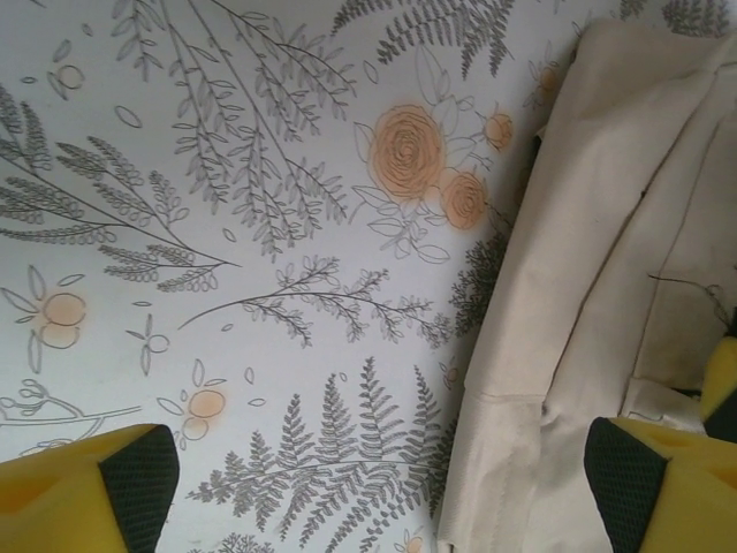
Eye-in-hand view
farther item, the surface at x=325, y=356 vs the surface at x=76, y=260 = surface at x=325, y=356
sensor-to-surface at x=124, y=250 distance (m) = 0.141
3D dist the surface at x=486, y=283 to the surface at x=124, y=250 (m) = 0.169
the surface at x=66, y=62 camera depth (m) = 0.124
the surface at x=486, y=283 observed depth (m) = 0.237
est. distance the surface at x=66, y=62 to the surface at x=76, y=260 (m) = 0.056
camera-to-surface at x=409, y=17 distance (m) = 0.181
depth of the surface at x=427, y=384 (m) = 0.228
